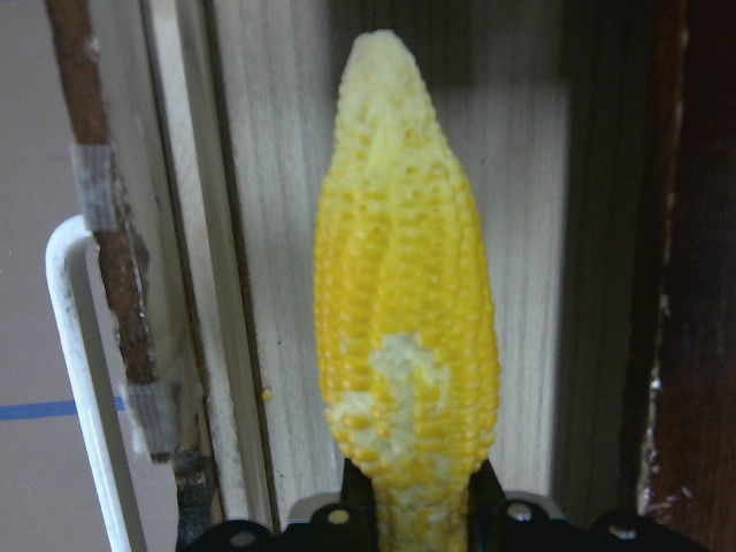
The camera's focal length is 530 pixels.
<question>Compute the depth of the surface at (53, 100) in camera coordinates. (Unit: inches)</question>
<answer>11.4 inches</answer>
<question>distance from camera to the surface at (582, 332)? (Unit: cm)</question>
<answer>21.7 centimetres</answer>
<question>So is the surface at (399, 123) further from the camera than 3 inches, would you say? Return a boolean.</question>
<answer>true</answer>
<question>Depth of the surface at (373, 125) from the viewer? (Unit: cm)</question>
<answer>12.1 centimetres</answer>
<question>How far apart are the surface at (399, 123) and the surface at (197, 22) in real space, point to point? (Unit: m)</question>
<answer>0.083 metres</answer>
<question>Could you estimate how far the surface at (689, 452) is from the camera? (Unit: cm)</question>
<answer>14.2 centimetres</answer>
